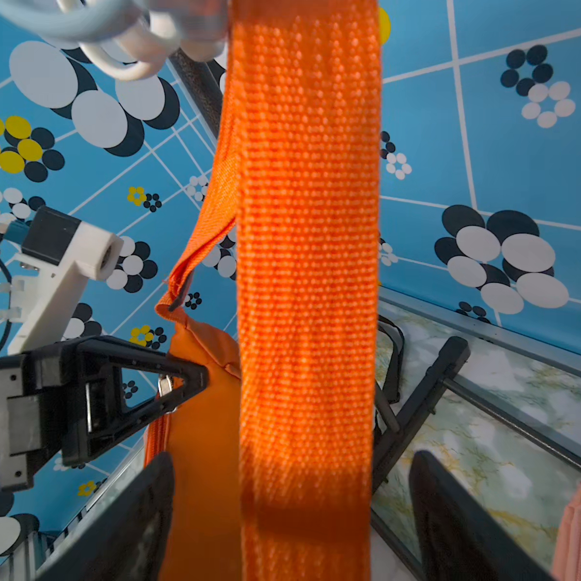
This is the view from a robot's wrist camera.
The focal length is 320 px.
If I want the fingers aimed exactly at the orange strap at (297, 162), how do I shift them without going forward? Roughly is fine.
0 cm right / 8 cm up.
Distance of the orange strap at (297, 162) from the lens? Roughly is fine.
7 cm.
